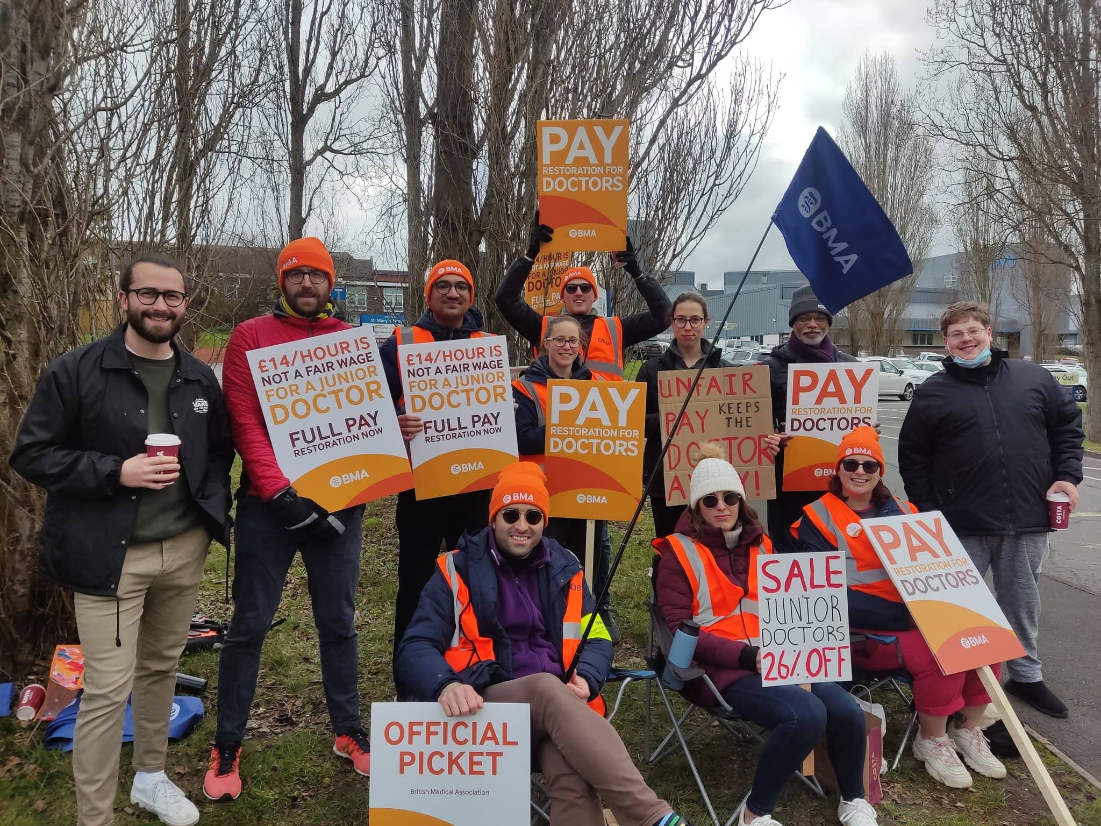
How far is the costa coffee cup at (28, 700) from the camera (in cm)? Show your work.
Opposite edges: (35, 683), (23, 722)
Physical size ≈ 19.3 cm
Size in pixels = sqrt((35 - 23)^2 + (722 - 683)^2) = 41 px
Focal length ≈ 730 px
Distance from the camera = focal length * physical size / size in pixels = 730 * 19.3 / 41 = 343.6 cm
